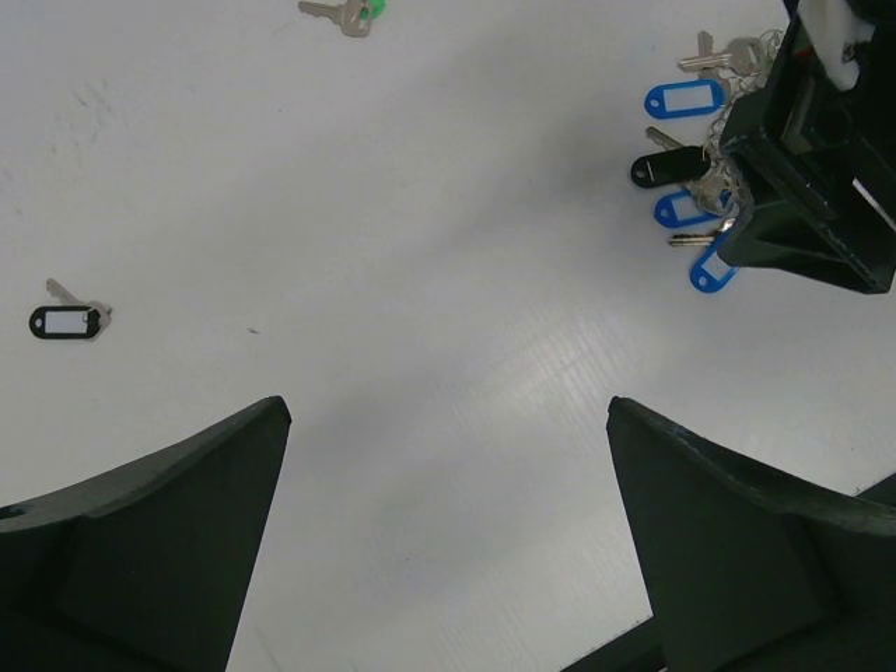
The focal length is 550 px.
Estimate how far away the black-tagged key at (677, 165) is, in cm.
33.8
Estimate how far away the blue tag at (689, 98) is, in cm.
35.3
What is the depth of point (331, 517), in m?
0.337
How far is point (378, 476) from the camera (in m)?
0.338
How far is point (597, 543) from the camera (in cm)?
32.8
